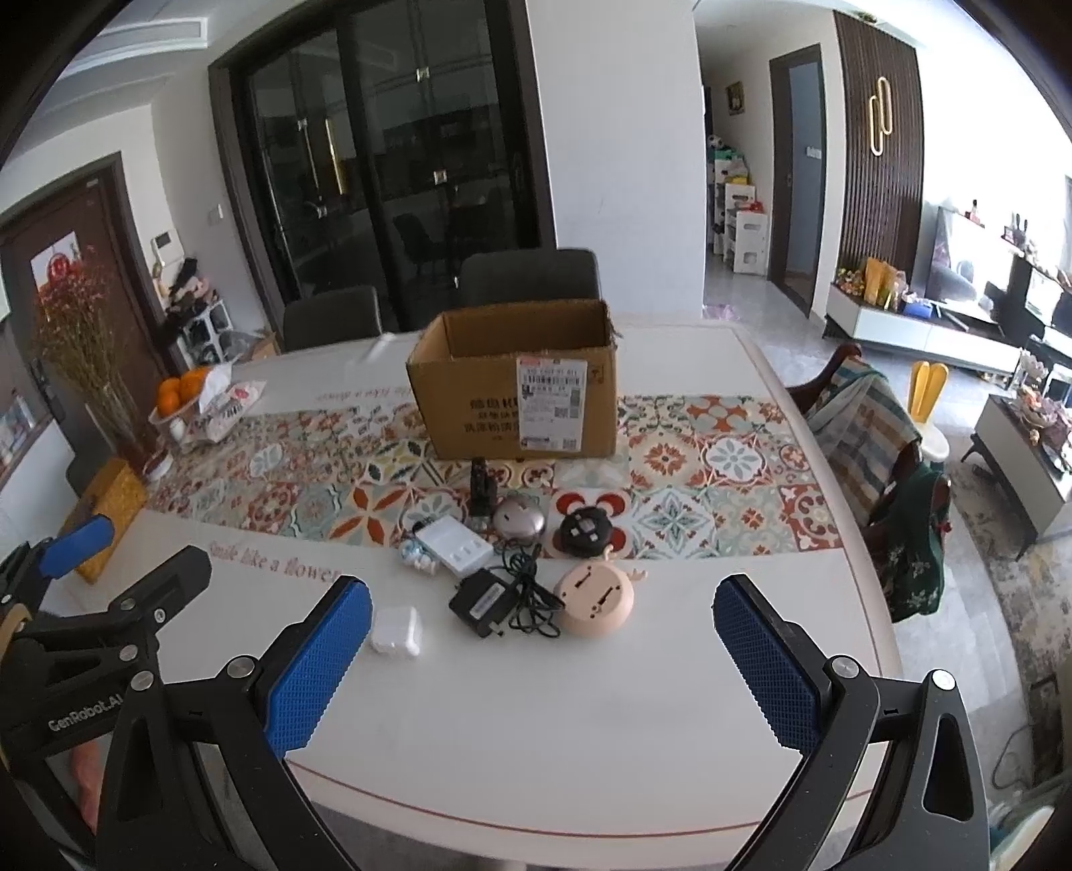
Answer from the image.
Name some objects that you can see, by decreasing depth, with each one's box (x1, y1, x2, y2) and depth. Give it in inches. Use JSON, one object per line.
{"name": "white rectangular box", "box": [724, 184, 756, 210], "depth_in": 116.5}
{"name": "white rectangular box", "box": [726, 210, 769, 275], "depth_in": 113.8}
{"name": "brown cardboard box", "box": [249, 332, 279, 361], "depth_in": 70.6}
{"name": "dark gray chair", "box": [457, 248, 601, 307], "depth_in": 37.6}
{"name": "dark gray chair", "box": [282, 285, 383, 352], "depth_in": 37.6}
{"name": "brown cardboard box", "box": [407, 299, 617, 459], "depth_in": 16.9}
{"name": "silver computer mouse", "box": [492, 495, 546, 542], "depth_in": 16.4}
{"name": "black round device", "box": [558, 506, 613, 559], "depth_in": 15.6}
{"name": "black power adapter", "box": [449, 569, 519, 639], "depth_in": 13.7}
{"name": "pink round device", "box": [554, 556, 647, 637], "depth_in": 13.2}

